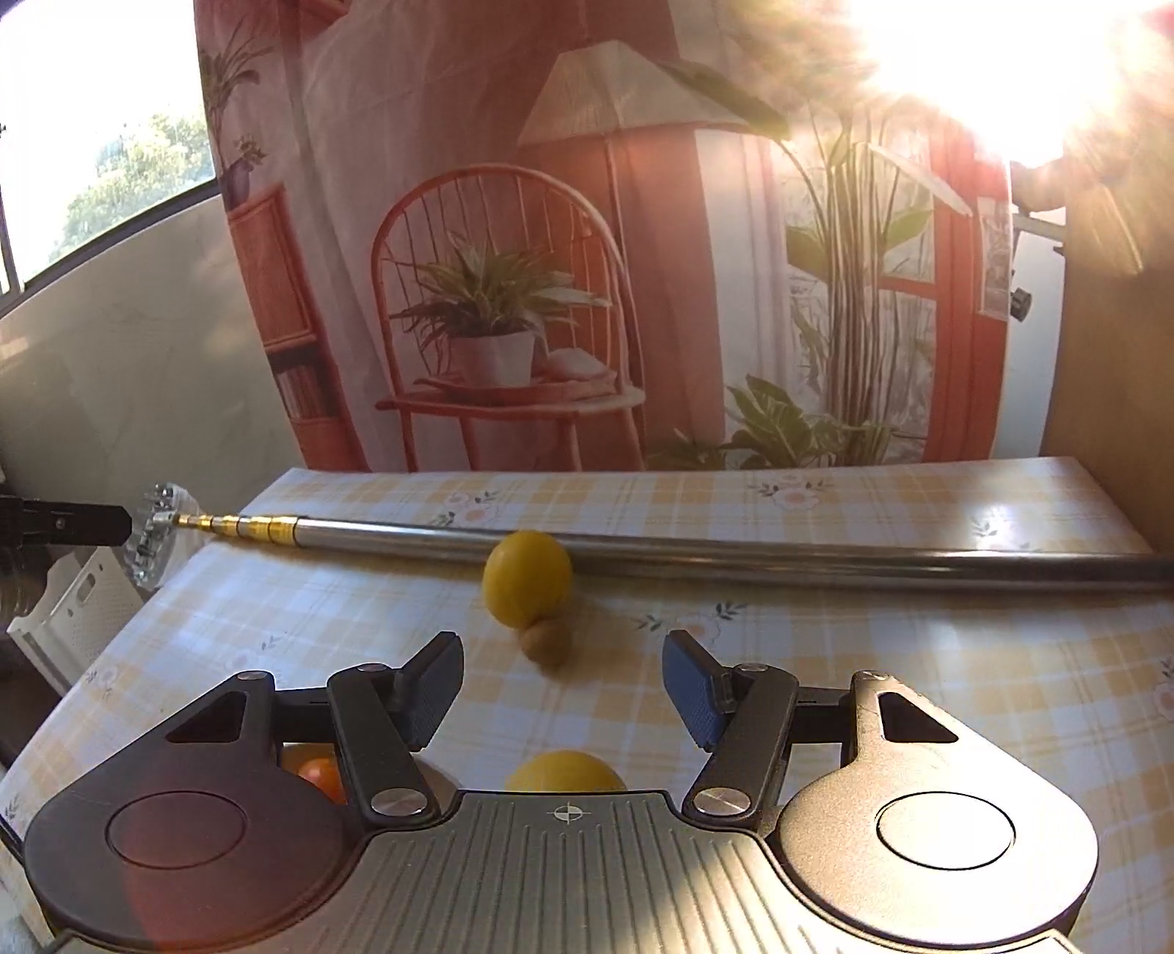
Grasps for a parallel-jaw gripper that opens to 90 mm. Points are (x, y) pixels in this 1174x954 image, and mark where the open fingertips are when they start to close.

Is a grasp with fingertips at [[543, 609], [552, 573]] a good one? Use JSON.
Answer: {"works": false, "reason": "too_narrow"}

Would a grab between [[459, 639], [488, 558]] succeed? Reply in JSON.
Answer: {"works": false, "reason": "slips"}

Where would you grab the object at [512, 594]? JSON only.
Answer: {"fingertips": [[464, 591], [597, 577]]}

